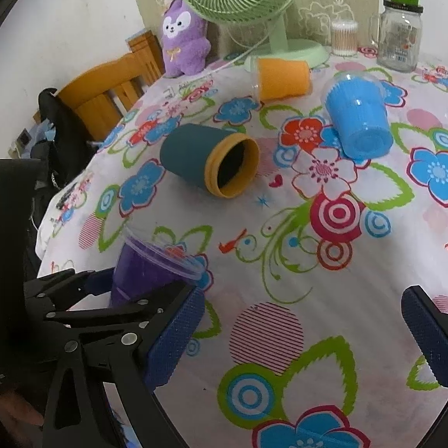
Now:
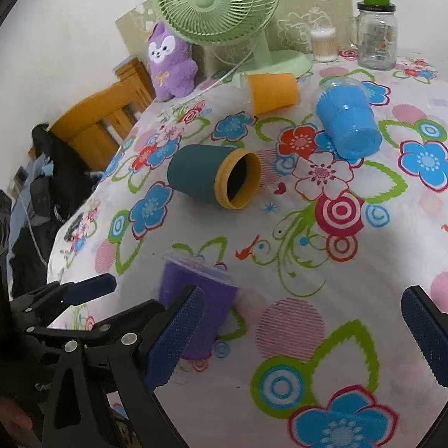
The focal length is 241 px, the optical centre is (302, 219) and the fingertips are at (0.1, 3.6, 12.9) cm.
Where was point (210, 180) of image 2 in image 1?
[201, 163]
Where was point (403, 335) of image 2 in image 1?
[389, 356]
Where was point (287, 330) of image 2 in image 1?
[263, 337]
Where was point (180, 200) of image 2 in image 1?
[171, 181]
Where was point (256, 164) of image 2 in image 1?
[254, 151]
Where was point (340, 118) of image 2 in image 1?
[351, 113]
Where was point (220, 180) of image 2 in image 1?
[212, 163]
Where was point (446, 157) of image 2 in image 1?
out of view
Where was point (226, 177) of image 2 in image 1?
[218, 162]
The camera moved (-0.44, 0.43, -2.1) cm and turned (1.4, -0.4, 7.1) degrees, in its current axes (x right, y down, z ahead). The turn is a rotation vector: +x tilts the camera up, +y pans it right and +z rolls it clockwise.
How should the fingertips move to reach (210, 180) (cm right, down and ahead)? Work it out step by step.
Same point in image 1: (201, 163)
Lens distortion: too large to triangulate
Depth by eye ≈ 22.3 cm
Right of the camera ≈ -9.2 cm
Down from the camera ≈ -3.8 cm
From the fingertips = (right, down, depth) - fingertips = (-9.2, -3.8, 22.3) - (0.1, 3.6, 12.9) = (-9.3, -7.4, 9.4) cm
Between the fingers? no
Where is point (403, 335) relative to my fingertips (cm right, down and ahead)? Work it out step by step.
Same point in image 1: (389, 356)
Lens distortion: too large to triangulate
Depth by eye ≈ 16.8 cm
Right of the camera ≈ 8.2 cm
Down from the camera ≈ 9.5 cm
From the fingertips = (right, down, depth) - fingertips = (8.2, 9.5, 16.8) - (0.1, 3.6, 12.9) = (8.1, 5.9, 3.9) cm
Between the fingers? no
